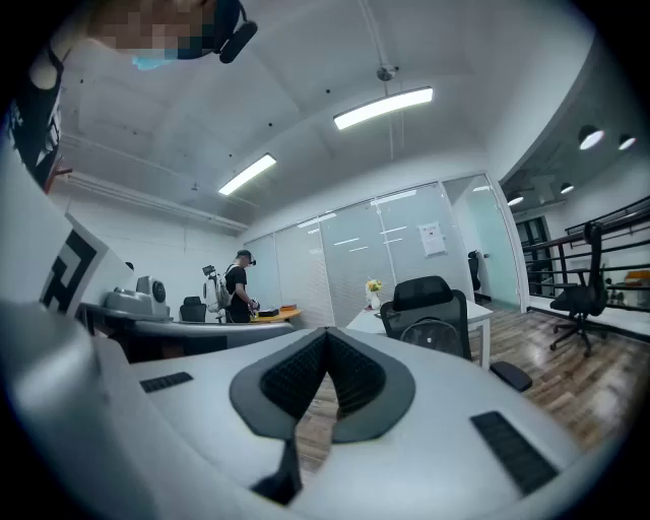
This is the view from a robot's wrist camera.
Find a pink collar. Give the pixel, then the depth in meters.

I can't find the pink collar in this picture.

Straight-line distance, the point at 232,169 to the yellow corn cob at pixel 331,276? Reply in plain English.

The camera can't see the yellow corn cob from here.

